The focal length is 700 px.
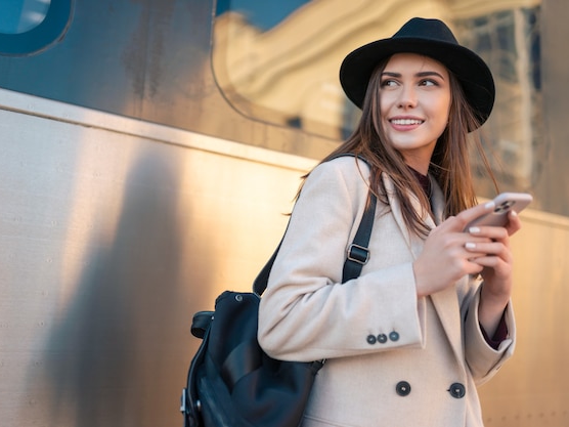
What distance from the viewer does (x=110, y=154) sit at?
5.50 feet

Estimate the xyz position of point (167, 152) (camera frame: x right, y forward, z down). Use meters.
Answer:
(-0.30, 1.78, -0.16)

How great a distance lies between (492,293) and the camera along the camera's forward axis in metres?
1.42

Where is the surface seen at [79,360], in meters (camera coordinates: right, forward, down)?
(-0.47, 1.60, 0.34)

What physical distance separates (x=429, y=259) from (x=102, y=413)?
886 millimetres

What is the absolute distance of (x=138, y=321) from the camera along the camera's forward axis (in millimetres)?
1702

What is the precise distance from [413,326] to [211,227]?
31.4 inches

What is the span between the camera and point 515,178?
2.98 meters

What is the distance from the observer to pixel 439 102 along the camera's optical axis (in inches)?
57.2

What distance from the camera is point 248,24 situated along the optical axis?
6.58ft

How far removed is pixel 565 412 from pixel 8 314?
2373 millimetres

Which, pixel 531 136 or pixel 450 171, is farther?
pixel 531 136

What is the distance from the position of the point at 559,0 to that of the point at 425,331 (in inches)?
101

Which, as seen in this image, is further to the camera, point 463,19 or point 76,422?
point 463,19

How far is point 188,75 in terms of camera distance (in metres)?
1.86

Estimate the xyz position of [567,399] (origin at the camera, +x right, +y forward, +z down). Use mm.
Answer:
(1202, 3000, 792)

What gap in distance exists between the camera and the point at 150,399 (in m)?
1.72

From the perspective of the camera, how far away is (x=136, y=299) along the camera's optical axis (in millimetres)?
1700

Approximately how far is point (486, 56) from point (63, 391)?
2.14 m

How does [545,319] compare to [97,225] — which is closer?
[97,225]

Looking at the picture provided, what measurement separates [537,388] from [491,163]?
0.92 metres
